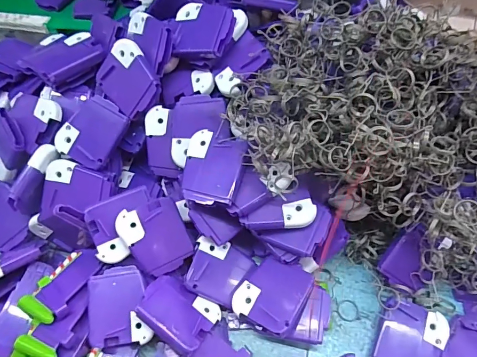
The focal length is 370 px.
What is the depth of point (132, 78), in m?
0.329
